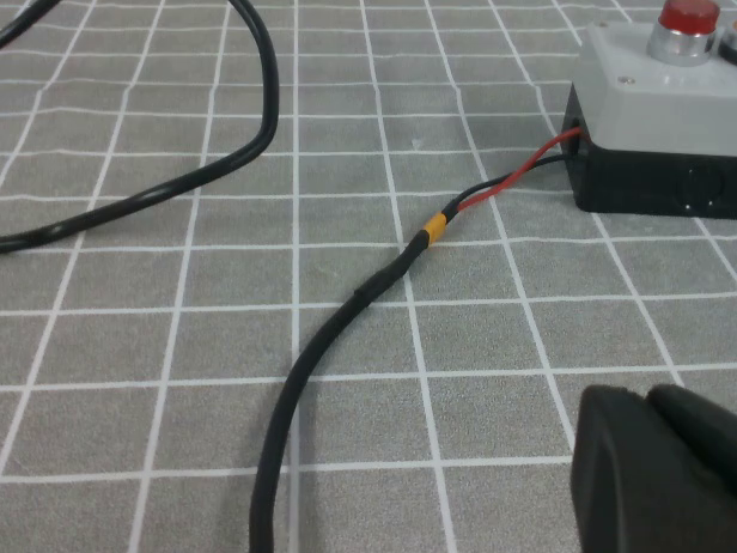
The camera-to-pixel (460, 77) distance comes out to 45.8 cm.
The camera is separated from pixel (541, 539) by 22.9 cm.
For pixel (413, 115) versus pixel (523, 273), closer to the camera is pixel (523, 273).
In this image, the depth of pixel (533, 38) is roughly 50.3 cm.
